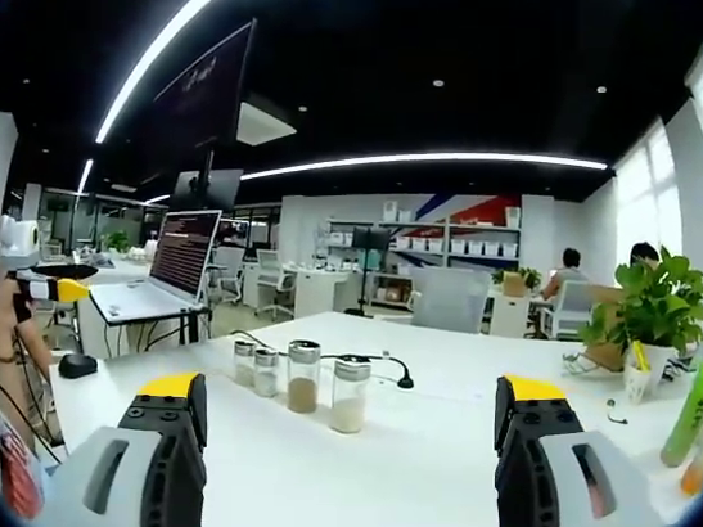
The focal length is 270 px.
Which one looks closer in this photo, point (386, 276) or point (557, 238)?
point (557, 238)

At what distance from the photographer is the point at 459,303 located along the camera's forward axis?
4.863 ft

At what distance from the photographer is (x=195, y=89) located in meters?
0.54

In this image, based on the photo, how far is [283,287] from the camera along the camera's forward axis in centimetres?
367.3

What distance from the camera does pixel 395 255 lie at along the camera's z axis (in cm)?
533.1

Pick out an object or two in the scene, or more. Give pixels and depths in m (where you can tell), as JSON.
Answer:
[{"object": "tallest bottle", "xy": [350, 393], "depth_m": 0.368}, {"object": "green drink bottle", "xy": [694, 399]}, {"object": "potted plant", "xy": [649, 321]}]

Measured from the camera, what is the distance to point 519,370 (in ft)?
2.02

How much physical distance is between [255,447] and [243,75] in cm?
70.5

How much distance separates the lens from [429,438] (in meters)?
0.35

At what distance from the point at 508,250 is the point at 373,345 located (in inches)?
169.15

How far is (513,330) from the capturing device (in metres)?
2.41

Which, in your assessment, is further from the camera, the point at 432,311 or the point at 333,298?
the point at 333,298

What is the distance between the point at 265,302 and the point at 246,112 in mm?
2618

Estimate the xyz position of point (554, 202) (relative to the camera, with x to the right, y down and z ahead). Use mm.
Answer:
(3570, -1048, 3714)

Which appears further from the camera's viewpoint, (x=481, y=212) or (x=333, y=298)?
(x=481, y=212)

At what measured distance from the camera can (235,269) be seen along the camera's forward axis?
2.65m

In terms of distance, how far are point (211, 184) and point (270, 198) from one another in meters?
3.66

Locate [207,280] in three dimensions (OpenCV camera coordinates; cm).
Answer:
(-125.5, 15.7, 213.7)
